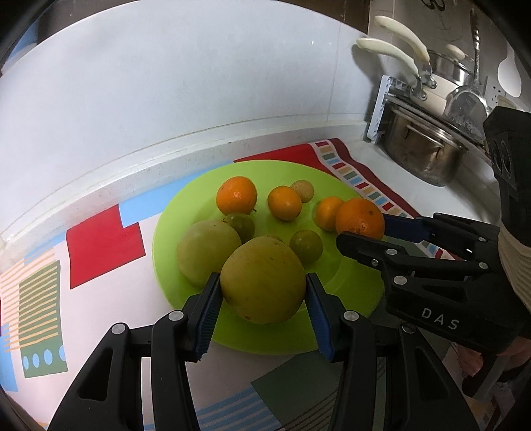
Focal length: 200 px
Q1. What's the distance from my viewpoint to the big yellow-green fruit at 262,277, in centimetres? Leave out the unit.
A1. 9.6

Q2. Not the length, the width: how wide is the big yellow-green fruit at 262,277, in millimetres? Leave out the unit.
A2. 46

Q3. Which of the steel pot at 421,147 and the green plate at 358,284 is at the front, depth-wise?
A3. green plate

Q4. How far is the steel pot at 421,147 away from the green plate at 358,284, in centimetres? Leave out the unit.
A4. 31.8

